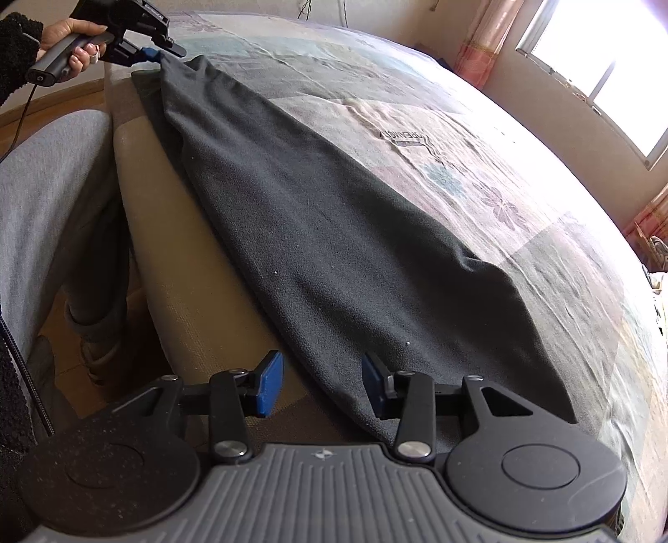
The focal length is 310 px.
Depth estimate for the spot at pixel (506, 270), please. I need it in centimeters. A rough figure will do. Answer in a sentence.
The distance between the lens and the spot at pixel (506, 270) is 31 cm.

Need depth of the spot at pixel (482, 91) from the camera. I need it in centimeters. A rough figure will do. Answer in a sentence.
In this image, the depth of the spot at pixel (482, 91) is roughly 195 cm.

Which has the lower depth value, the spot at pixel (186, 149) or the spot at pixel (136, 70)? Answer in a sentence.
Depth-wise, of the spot at pixel (186, 149) and the spot at pixel (136, 70), the nearer is the spot at pixel (186, 149).

What is the true 3D distance from the spot at pixel (186, 149) to the spot at pixel (108, 133)? I need it in centimeters. A rough figure will do. Answer in a sentence.
Between the spot at pixel (186, 149) and the spot at pixel (108, 133), the distance is 15 cm.

Tell me which of the spot at pixel (307, 135) and the spot at pixel (416, 385) sits nearer to the lens. Answer in a sentence.
Of the two, the spot at pixel (307, 135) and the spot at pixel (416, 385), the one nearest the camera is the spot at pixel (416, 385).

